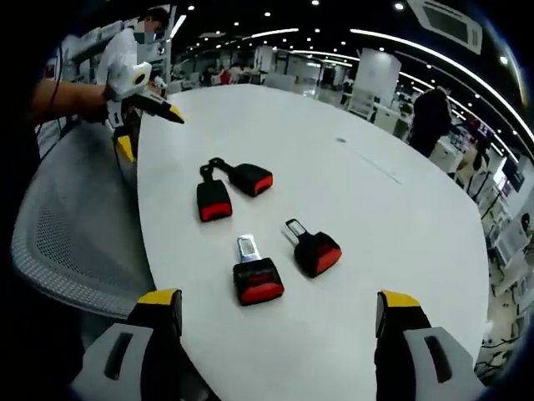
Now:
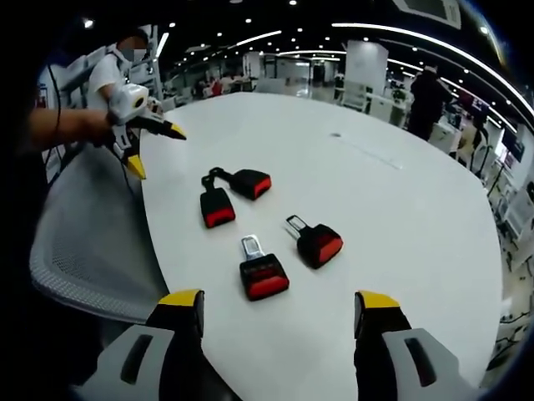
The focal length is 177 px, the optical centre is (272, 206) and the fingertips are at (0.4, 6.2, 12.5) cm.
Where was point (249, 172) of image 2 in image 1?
[251, 167]
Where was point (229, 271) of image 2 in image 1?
[222, 273]
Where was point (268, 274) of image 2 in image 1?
[263, 279]
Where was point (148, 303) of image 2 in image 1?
[134, 298]
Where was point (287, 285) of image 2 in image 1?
[281, 292]
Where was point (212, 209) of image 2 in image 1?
[208, 202]
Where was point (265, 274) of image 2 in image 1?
[259, 279]
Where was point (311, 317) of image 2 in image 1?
[305, 328]
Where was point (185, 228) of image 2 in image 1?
[179, 219]
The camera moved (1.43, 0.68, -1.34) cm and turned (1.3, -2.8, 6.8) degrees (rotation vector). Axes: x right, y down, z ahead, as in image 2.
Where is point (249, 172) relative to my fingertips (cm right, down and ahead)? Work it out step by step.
Match in image 1: (251, 167)
Lens distortion: small
Without the rotation = (251, 167) rotated by (-1.3, 2.8, -6.8) degrees = (256, 174)
Disparity in x = 256 - 249 = 7 px, too small to triangulate
Depth ~ 34.1 cm
Right of the camera ~ -4.4 cm
Down from the camera ~ -6.7 cm
Offset = (right, down, depth) - fingertips = (-4.4, -6.7, 34.1) - (0.4, 6.2, 12.5) = (-4.8, -12.9, 21.6) cm
Would the fingertips close on that exact spot? no
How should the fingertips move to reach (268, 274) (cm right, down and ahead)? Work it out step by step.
Match in image 1: (263, 279)
Lens distortion: small
Without the rotation = (263, 279) rotated by (-1.3, 2.8, -6.8) degrees = (281, 284)
Disparity in x = 281 - 268 = 13 px
Pixels from centre = 281 - 272 = 9 px
Depth = (focal length * move right - pixels from centre * move ahead) / disparity = (177 * 1.43 - 9 * (-1.34)) / 13 = (253.11 - (-12.06)) / 13 = 265.17 / 13 = 20.4 cm
Right of the camera ~ -0.5 cm
Down from the camera ~ 8.2 cm
Offset = (right, down, depth) - fingertips = (-0.5, 8.2, 20.4) - (0.4, 6.2, 12.5) = (-0.9, 2.0, 7.9) cm
Would the fingertips close on that exact spot? no
